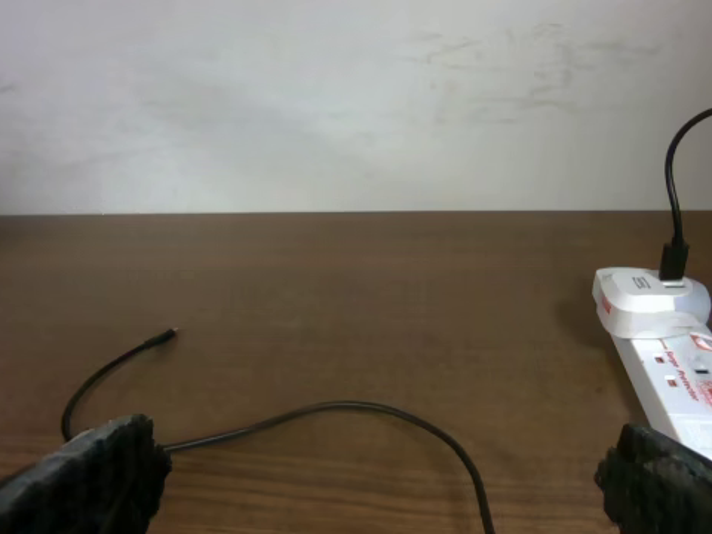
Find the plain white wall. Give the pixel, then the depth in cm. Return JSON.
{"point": [364, 104], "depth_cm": 58}
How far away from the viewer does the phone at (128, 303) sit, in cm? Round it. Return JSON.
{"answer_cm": null}
